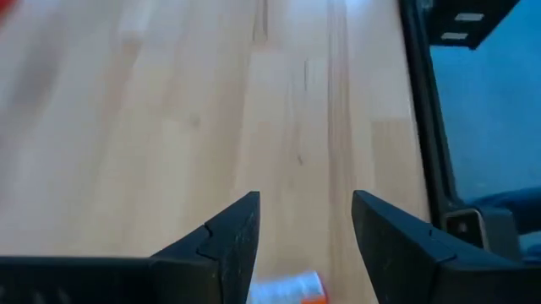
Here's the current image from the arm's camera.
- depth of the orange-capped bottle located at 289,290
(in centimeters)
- I'd estimate 20.7 centimeters.
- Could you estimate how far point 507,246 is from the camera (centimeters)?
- 19.4 centimeters.
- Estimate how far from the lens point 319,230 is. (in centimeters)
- I'd estimate 25.5 centimeters.
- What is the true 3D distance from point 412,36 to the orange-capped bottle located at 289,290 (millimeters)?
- Close to 322 millimeters.
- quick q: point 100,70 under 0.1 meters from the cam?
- No.
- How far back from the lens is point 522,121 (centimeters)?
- 111.4 centimeters from the camera.
